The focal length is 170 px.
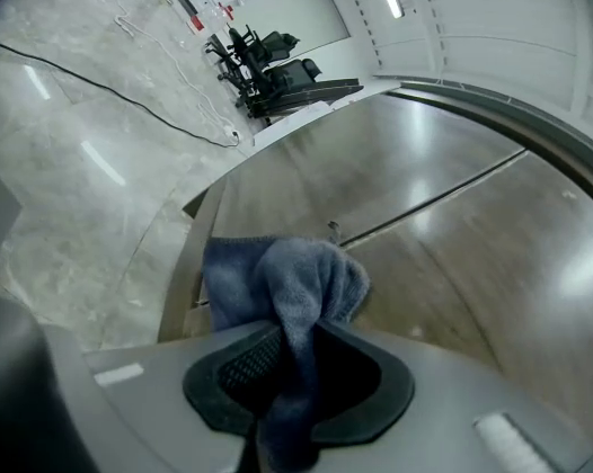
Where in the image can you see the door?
[480,279]

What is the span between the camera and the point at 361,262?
121 millimetres

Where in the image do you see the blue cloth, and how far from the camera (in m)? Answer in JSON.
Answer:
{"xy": [283, 286], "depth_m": 0.100}

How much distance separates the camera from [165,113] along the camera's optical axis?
0.516 m

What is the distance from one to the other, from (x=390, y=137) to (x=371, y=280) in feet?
0.678

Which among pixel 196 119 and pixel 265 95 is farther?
pixel 265 95

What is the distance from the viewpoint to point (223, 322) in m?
0.114

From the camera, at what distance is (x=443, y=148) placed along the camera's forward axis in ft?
0.467

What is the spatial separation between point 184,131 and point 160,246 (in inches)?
22.70

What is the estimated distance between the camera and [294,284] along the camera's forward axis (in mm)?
100

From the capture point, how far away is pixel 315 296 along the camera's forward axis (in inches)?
3.96

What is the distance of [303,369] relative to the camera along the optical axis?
3.40 inches

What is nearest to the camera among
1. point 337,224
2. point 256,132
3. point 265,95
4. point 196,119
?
point 337,224

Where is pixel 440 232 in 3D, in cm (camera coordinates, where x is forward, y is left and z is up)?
(10.1, -10.6, 0.3)

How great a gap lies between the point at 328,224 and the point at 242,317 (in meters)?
0.109

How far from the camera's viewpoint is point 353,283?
0.110 m

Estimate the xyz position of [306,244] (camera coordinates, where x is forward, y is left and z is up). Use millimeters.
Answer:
(112, -6, -6)

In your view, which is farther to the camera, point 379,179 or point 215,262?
point 379,179

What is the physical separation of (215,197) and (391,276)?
14.84 inches
